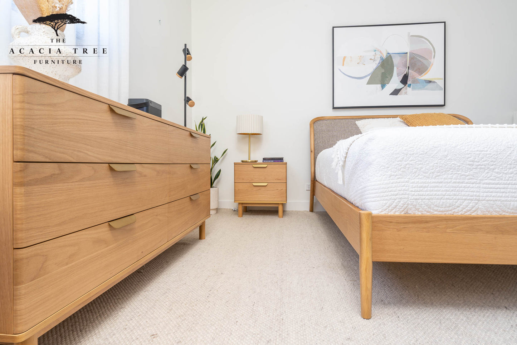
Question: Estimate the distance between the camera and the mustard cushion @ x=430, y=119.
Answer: The depth is 2.55 meters.

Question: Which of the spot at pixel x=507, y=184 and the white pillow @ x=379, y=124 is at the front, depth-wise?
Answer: Closer: the spot at pixel x=507, y=184

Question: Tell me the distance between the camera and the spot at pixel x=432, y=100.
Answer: It's 3.15 meters away.

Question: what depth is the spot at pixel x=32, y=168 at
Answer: It's about 1.01 meters away.

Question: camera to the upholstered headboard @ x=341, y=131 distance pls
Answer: Around 3.13 meters.

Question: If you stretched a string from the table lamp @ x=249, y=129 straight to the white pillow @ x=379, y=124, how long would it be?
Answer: I get 1.26 meters.

